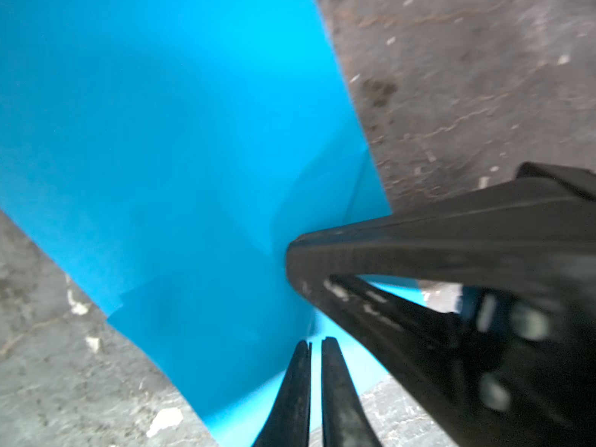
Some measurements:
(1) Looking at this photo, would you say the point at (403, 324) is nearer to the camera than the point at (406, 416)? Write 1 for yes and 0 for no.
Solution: 1
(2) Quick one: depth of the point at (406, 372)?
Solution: 7.2 cm
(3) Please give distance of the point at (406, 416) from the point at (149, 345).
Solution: 12.8 cm
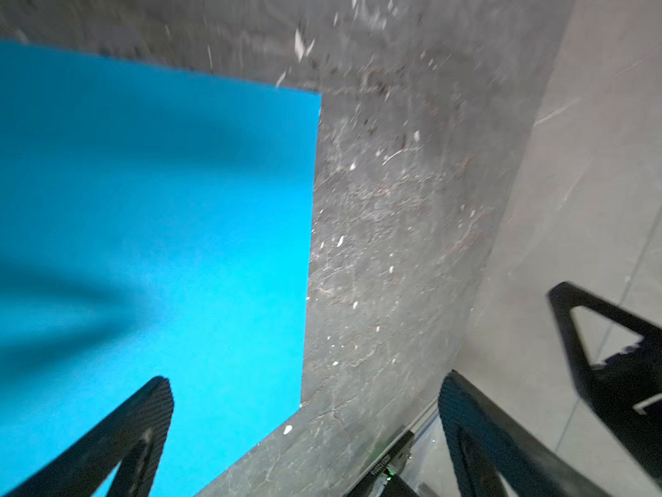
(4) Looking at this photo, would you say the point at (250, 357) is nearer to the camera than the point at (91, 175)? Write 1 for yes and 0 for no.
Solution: 0
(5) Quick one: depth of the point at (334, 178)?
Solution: 16.2 cm
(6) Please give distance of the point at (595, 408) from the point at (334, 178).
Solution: 22.1 cm
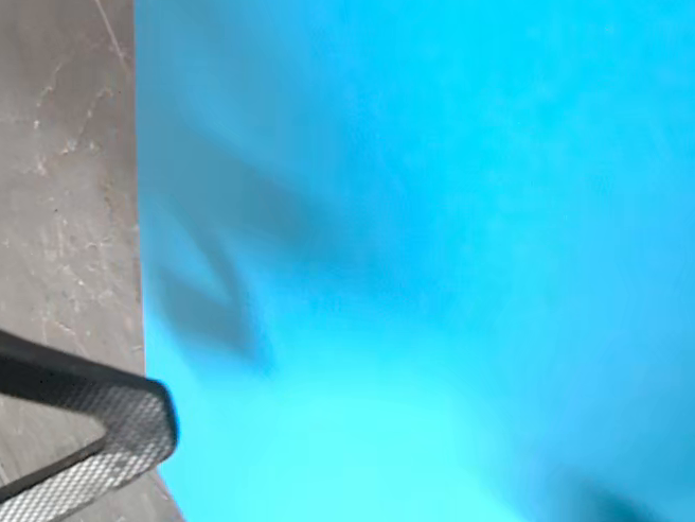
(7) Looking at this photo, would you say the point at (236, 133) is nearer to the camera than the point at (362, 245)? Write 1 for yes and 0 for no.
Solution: 0
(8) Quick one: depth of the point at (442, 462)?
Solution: 12.5 cm
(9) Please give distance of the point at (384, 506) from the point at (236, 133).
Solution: 8.0 cm
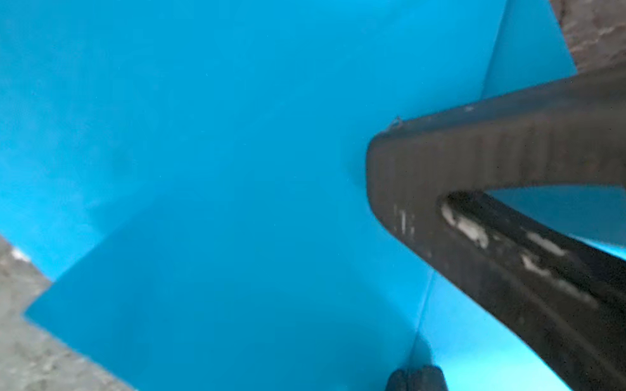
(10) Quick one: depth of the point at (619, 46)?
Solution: 7.0 cm
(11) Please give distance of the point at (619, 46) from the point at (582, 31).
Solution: 0.9 cm
